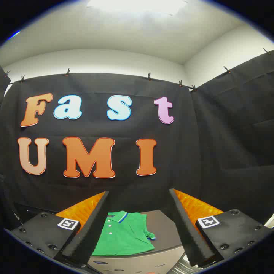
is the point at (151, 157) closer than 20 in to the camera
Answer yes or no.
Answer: No
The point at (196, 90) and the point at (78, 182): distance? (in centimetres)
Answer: Approx. 155.5 cm
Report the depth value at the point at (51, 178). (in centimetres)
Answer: Approx. 56.7 cm
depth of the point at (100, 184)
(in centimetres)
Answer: Approx. 66.5 cm
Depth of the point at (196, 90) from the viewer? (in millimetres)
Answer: Approx. 1246 mm
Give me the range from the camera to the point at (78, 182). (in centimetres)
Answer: Approx. 62.1 cm
